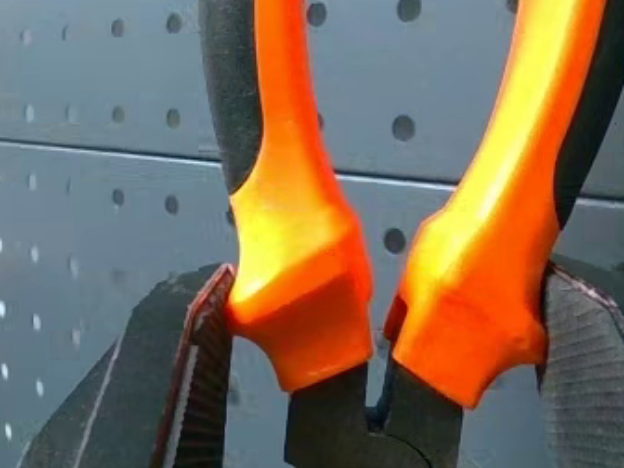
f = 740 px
1. Tell me by how much pixel (x=21, y=136) is farther from the camera than pixel (x=171, y=164). Reply in plain English.
That's about 1.9 in.
2. Of the orange-and-black handles @ (x=519, y=112) and pixel (x=64, y=149), which lies nearer to the camera? Reply in plain English.
The orange-and-black handles @ (x=519, y=112), by the look of it.
3. How far back from the lens is pixel (x=6, y=301)? Reply in plain English.
Roughly 11.5 in from the viewpoint.
4. Give the 3D distance separating pixel (x=21, y=136) and the orange-and-black handles @ (x=519, y=112). Reply in plain English.
8.9 in or so.
5. So is pixel (x=205, y=17) further from the camera than 6.3 in, would you say? Answer yes or no.
No.
6. Between pixel (x=400, y=307) and pixel (x=138, y=19), which is nearer the lens? Reply in plain English.
The closer one is pixel (x=400, y=307).
